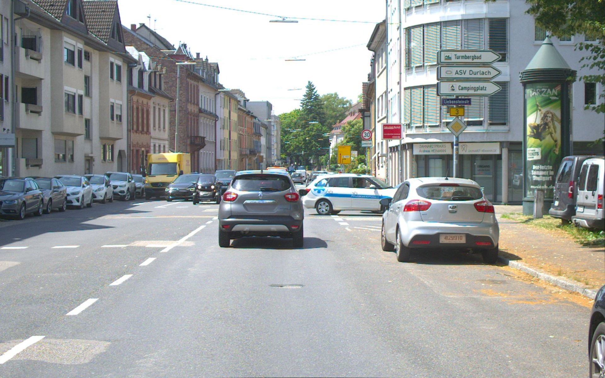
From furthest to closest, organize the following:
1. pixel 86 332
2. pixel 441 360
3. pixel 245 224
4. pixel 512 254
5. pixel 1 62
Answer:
1. pixel 1 62
2. pixel 245 224
3. pixel 512 254
4. pixel 86 332
5. pixel 441 360

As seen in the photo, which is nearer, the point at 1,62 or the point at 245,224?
the point at 245,224

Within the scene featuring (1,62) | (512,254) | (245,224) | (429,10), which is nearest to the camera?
(512,254)

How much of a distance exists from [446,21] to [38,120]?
2138 centimetres

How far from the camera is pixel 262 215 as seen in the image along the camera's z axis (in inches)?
837

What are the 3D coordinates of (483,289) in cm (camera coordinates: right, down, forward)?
(248, 140, 1460)

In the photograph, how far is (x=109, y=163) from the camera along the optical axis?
236 feet

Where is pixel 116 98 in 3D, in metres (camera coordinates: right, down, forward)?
(-12.34, -5.77, 72.35)

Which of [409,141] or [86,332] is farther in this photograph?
[409,141]

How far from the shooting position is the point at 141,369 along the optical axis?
27.5ft

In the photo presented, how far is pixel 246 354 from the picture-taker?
357 inches

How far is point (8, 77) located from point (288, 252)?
32961mm

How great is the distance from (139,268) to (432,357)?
896 centimetres

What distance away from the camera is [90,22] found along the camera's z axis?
2563 inches

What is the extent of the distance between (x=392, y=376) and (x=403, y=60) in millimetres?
52349

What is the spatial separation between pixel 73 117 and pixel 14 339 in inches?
2060

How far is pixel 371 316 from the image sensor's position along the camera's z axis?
11457 mm

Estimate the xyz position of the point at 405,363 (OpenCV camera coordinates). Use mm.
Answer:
(834, 1412, 8572)

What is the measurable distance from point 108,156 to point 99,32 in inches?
363

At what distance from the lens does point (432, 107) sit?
49126 millimetres

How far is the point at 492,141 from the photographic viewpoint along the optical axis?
47611 mm

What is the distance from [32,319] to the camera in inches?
441

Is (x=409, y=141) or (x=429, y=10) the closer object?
(x=429, y=10)
